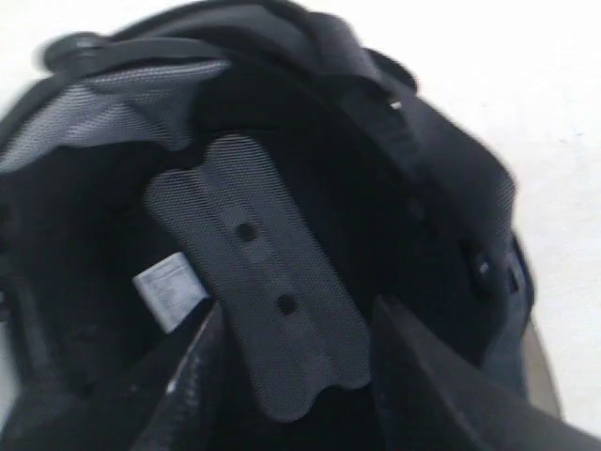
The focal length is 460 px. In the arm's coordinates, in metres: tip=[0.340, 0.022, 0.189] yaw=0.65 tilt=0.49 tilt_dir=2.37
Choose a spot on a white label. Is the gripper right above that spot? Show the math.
White label: at (176, 287)
Spot straight below the gripper: (315, 292)
Gap right in the image ~ -0.082 m
Gap up in the image ~ 0.003 m
Image right, in the arm's axes = (cos(yaw), sin(yaw)) = (cos(0.65), sin(0.65)) = (0.796, 0.605)
Image up, in the arm's axes = (-sin(yaw), cos(yaw)) = (-0.605, 0.796)
Move = gap right * image right + gap up * image up = -0.082 * (0.796, 0.605) + 0.003 * (-0.605, 0.796) = (-0.067, -0.047) m
New position = tip + move = (0.340, 0.022) + (-0.067, -0.047) = (0.273, -0.025) m
Distance to move = sqrt((-0.067)**2 + (-0.047)**2) = 0.082 m
Lined up (within 0.02 m)? 0.082 >= 0.02, so no
